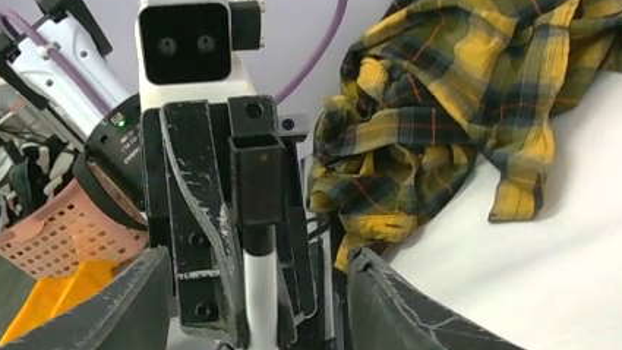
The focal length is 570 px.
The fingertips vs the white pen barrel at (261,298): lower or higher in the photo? Higher.
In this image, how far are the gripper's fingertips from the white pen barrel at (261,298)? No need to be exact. About 0.02 m.
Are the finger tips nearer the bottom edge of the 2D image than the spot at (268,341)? No.
